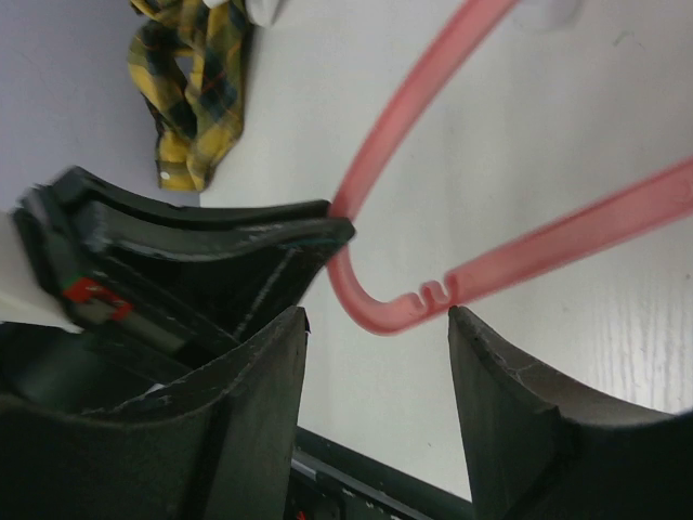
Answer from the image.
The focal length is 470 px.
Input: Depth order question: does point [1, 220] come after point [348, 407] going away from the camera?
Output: nope
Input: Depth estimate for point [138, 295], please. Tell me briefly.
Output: About 159 mm.
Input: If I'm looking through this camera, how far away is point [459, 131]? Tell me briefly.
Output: Close to 340 mm.
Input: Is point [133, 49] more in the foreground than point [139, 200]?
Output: nope
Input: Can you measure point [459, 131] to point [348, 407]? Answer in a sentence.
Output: That's roughly 278 mm.
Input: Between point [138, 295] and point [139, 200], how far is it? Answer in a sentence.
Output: The distance is about 45 mm.
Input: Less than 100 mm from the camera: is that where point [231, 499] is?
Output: yep
